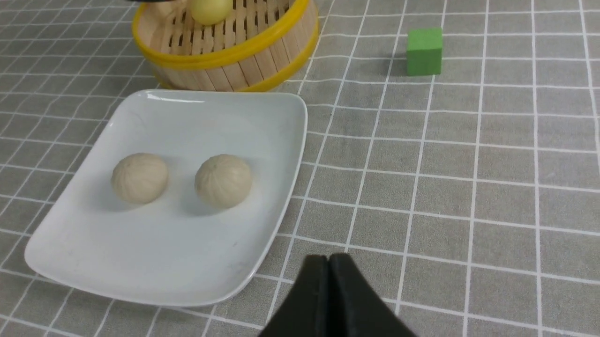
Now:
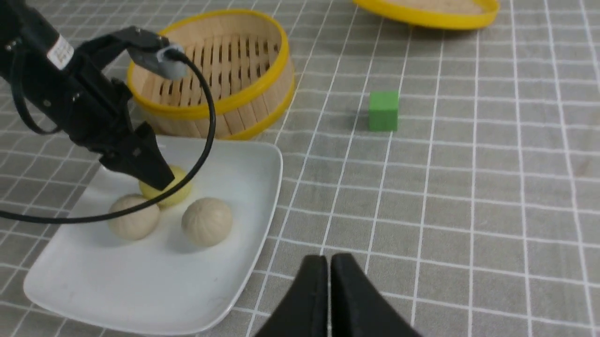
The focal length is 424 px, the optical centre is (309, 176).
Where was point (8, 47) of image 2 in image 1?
moved
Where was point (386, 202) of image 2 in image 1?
[430, 155]
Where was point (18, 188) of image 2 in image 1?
[22, 151]
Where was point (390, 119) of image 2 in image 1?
[431, 62]
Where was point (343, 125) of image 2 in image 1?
[376, 70]
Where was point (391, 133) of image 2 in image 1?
[433, 77]
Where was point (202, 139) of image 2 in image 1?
[215, 92]
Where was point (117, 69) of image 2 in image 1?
[123, 24]
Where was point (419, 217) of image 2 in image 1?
[471, 171]
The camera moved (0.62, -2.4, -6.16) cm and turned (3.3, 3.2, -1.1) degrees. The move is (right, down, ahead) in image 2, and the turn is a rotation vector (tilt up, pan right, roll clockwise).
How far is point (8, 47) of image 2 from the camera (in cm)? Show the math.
Same point in image 1: it moved, so can't triangulate
Depth ~ 30.8 cm
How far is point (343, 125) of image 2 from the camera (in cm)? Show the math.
Same point in image 1: (376, 70)
Lens distortion: small
Corrected for the turn = (376, 70) rotated by (-3.3, -3.2, 1.1) degrees = (353, 97)
Shift in y = 97 - 125 = -28 px
Pixels from centre = 97 - 176 = -79 px
Depth = (focal length * move down - pixels from centre * move ahead) / shift = (424 * (-2.4) - (-79) * (-6.16)) / (-28) = (-1017.6 - 486.64) / (-28) = -1504.24 / (-28) = 53.7 cm
